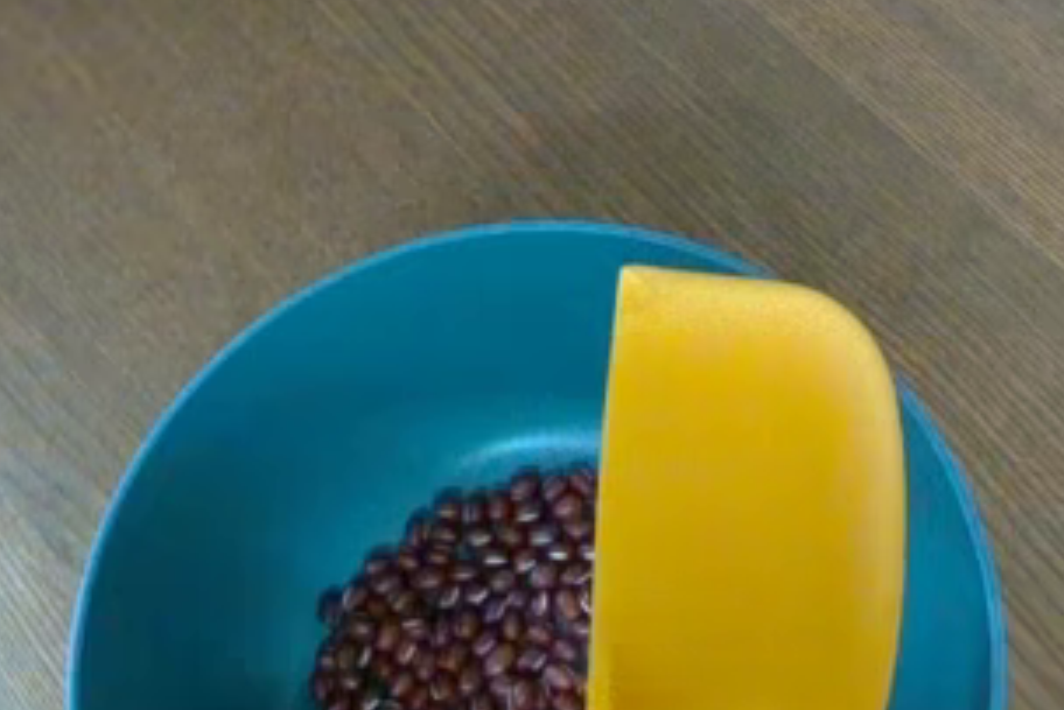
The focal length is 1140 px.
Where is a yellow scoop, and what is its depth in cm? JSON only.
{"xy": [750, 428], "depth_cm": 10.7}
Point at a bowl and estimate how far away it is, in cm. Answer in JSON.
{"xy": [407, 382], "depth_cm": 25.8}
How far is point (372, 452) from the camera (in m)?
0.27
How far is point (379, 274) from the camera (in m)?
0.23
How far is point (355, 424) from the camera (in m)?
0.26
